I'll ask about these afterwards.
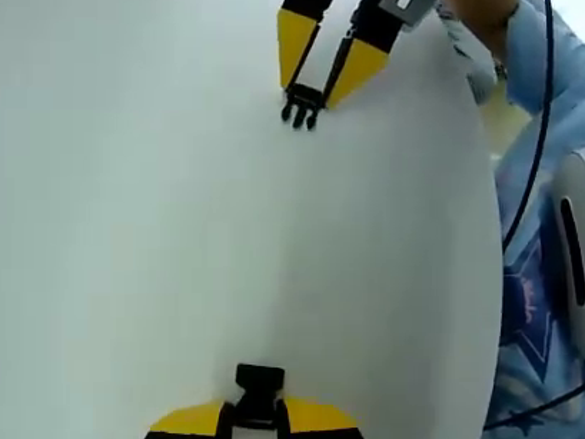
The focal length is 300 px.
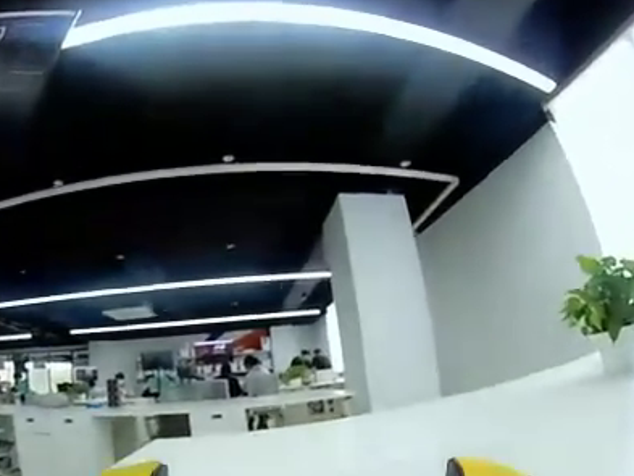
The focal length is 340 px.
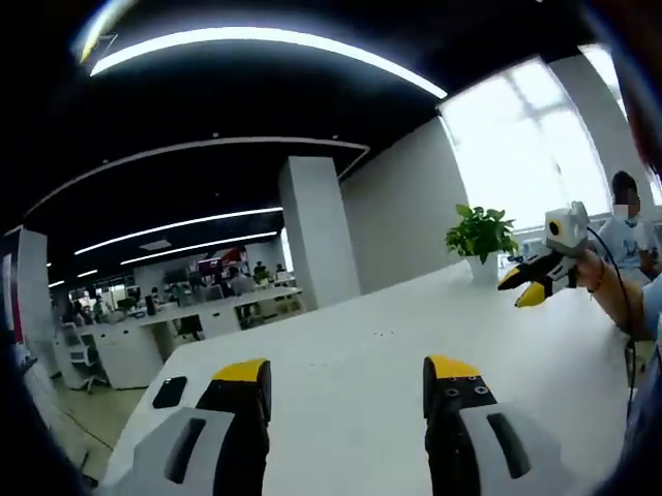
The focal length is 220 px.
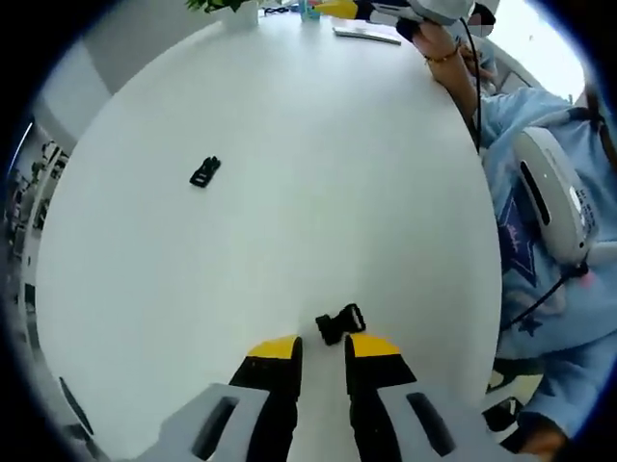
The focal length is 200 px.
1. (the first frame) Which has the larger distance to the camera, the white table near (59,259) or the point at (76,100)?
The point at (76,100) is the more distant one.
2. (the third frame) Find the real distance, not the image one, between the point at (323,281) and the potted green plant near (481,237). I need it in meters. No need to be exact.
Just about 1.98 m.
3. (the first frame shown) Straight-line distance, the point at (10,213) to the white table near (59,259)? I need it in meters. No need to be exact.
Just about 0.05 m.
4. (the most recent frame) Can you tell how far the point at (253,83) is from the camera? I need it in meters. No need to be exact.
Roughly 0.21 m from the viewpoint.
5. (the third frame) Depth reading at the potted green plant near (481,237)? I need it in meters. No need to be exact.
That's 0.77 m.
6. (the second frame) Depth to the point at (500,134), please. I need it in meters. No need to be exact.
2.38 m or so.
